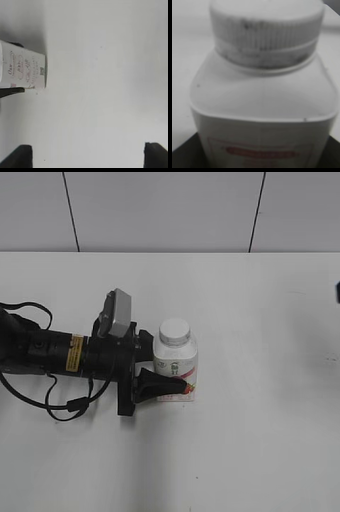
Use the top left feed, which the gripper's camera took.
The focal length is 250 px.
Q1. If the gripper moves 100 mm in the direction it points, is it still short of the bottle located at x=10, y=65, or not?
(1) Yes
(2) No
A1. 1

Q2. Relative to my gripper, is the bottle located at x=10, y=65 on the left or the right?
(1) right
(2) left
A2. 2

